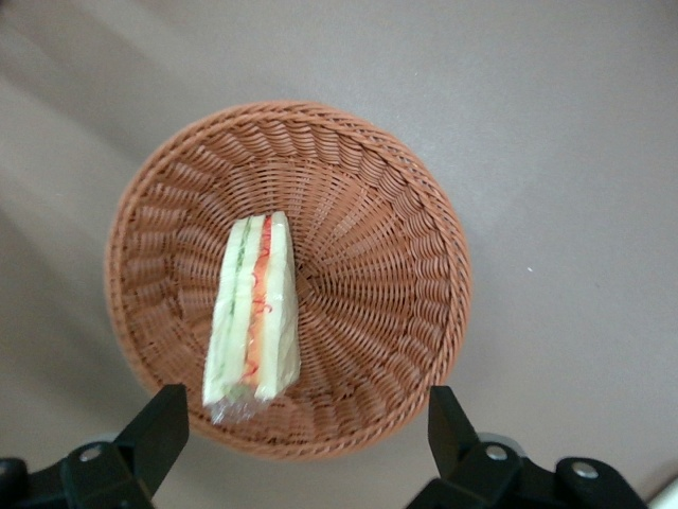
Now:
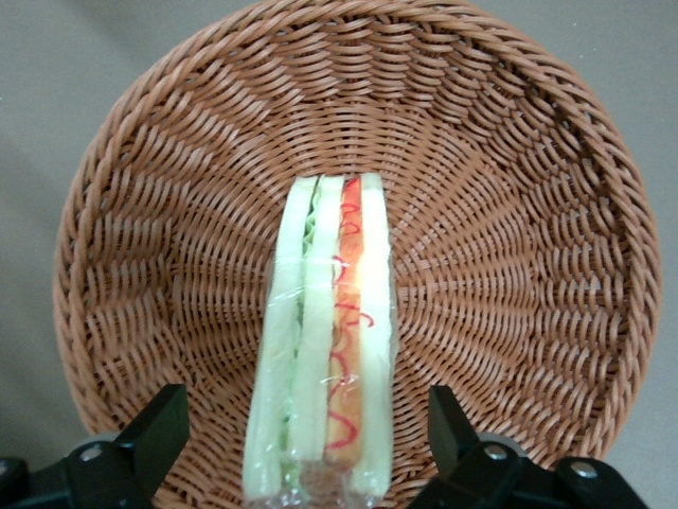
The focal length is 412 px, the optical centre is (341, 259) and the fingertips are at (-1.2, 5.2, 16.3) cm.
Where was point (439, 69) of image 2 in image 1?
[309, 138]
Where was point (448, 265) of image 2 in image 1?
[342, 260]
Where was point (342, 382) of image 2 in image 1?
[252, 344]
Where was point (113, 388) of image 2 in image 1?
[152, 360]
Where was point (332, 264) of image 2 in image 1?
[250, 278]
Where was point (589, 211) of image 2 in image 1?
[421, 215]
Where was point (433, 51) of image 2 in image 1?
[301, 131]
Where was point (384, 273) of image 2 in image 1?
[281, 279]
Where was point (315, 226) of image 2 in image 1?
[243, 253]
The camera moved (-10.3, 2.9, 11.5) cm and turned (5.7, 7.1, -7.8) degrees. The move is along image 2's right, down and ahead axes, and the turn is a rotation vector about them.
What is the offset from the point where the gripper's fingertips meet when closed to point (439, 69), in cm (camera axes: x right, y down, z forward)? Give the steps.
Match in image 1: (309, 138)
Lens distortion: small
Without the rotation = (309, 138) rotated by (-5.7, -7.1, 7.8) degrees = (272, 173)
Shift in x = 272 - 439 = -167 px
Pixels from centre = 272 - 341 = -69 px
Depth = (focal length * move right - pixels from centre * move ahead) / shift = (412 * (-10.3) - (-69) * 11.5) / (-167) = (-4243.6 - (-793.5)) / (-167) = -3450.1 / (-167) = 20.7 cm
Right of the camera = (x - centre x) * depth / focal length = (439 - 341) * 20.7 / 412 = 4.9 cm
Down from the camera = (y - centre y) * depth / focal length = (69 - 259) * 20.7 / 412 = -9.5 cm
From the fingertips = (right, down, depth) - fingertips = (4.9, -9.5, 20.7) - (-1.2, 5.2, 16.3) = (6.1, -14.7, 4.4) cm
If I closed now, would that point be between the fingertips? no
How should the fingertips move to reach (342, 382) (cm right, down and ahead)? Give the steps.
Match in image 1: (252, 344)
Lens distortion: small
Without the rotation = (252, 344) rotated by (-5.7, -7.1, 7.8) degrees = (179, 374)
Shift in x = 179 - 342 = -163 px
Pixels from centre = 179 - 341 = -162 px
Depth = (focal length * move right - pixels from centre * move ahead) / shift = (412 * (-10.3) - (-162) * 11.5) / (-163) = (-4243.6 - (-1863)) / (-163) = -2380.6 / (-163) = 14.6 cm
Right of the camera = (x - centre x) * depth / focal length = (342 - 341) * 14.6 / 412 = 0.0 cm
Down from the camera = (y - centre y) * depth / focal length = (382 - 259) * 14.6 / 412 = 4.4 cm
From the fingertips = (right, down, depth) - fingertips = (0.0, 4.4, 14.6) - (-1.2, 5.2, 16.3) = (1.2, -0.8, -1.7) cm
If I closed now, would that point be between the fingertips? maybe
